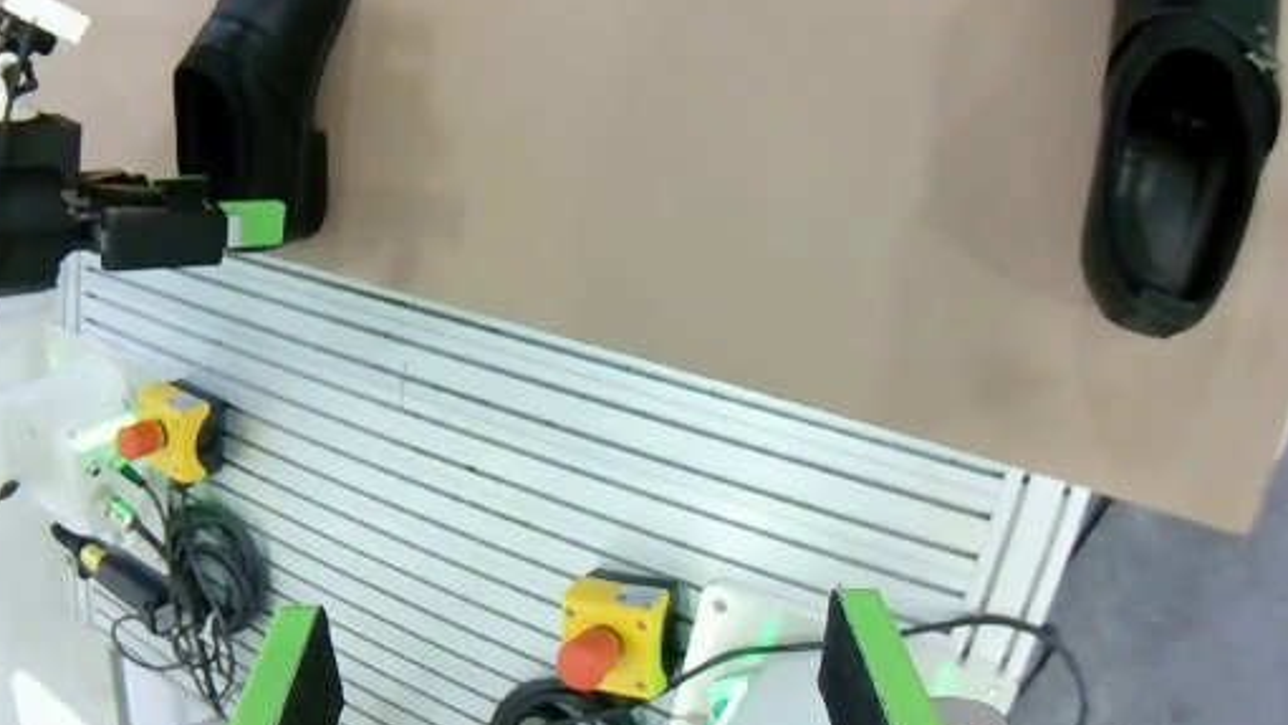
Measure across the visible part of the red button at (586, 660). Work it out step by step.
Real span ~ 5.0 cm
Endpoints: (565, 682), (615, 632)
Apparent span = sqrt((615 - 565)**2 + (682 - 632)**2) = 71 px
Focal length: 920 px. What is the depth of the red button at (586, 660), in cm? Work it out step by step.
Depth = focal length * real span / apparent span = 920 * 5.0 / 71 = 64.8 cm
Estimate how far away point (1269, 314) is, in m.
0.352
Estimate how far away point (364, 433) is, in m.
0.797
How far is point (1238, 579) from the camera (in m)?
1.077
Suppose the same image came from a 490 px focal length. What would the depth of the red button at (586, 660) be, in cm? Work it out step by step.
Depth = focal length * real span / apparent span = 490 * 5.0 / 71 = 34.5 cm
